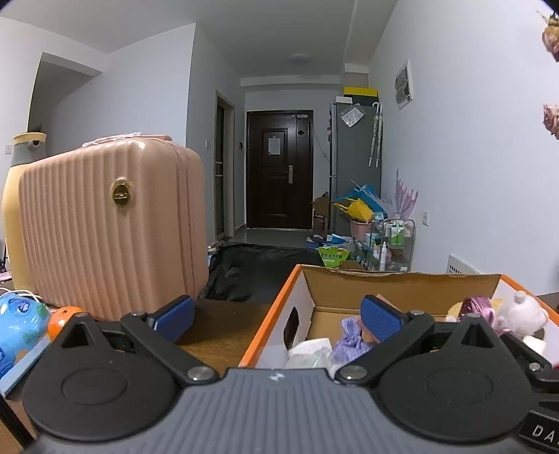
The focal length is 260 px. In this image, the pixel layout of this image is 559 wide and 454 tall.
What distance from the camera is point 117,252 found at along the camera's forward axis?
0.807 feet

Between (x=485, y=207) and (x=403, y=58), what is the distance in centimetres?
152.3

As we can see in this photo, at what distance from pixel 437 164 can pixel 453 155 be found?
0.206 metres

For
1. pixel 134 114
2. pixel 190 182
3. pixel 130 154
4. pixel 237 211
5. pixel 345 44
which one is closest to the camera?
pixel 130 154

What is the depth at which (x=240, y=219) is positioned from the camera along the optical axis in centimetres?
450.2

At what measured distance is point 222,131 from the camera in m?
3.660

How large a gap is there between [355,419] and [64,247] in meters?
0.363

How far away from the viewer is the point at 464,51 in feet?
2.523

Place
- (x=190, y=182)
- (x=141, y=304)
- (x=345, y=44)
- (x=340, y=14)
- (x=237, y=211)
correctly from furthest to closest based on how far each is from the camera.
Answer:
(x=237, y=211) → (x=345, y=44) → (x=340, y=14) → (x=190, y=182) → (x=141, y=304)

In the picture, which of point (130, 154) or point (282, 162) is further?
point (282, 162)

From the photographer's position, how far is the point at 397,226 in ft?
5.314

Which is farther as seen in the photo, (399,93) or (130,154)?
(399,93)

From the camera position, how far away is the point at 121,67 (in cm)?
223.1

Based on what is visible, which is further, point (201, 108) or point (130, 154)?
point (201, 108)

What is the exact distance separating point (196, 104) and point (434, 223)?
251.1 centimetres

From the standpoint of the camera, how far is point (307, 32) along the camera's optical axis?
2415 mm

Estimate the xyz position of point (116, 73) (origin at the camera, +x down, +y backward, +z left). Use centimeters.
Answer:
(-192.1, -225.0, 194.2)

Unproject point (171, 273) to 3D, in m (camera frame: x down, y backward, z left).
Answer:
(0.044, -0.269, 0.118)

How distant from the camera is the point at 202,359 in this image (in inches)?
9.96

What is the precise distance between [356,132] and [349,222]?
0.983 m

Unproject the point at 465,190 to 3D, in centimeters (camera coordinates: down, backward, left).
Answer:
(-20.7, -101.2, -90.2)

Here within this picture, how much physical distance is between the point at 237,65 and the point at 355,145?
235.7 cm

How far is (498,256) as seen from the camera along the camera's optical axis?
2.448 ft
